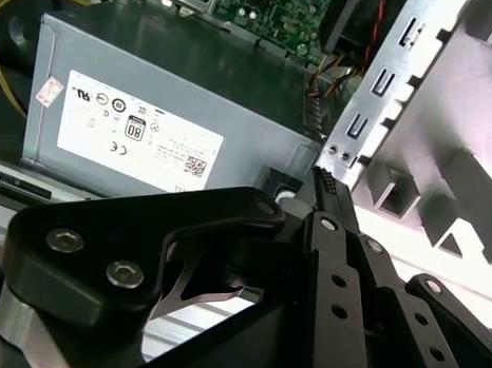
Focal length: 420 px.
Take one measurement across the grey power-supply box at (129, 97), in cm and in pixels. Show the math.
True size ≈ 16.2 cm
Edge pixels: (31, 104), (304, 85)
Size in the image = √((304 - 31)² + (104 - 85)²) = 274 px
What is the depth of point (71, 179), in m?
0.22
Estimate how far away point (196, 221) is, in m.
0.10
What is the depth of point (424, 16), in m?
0.16
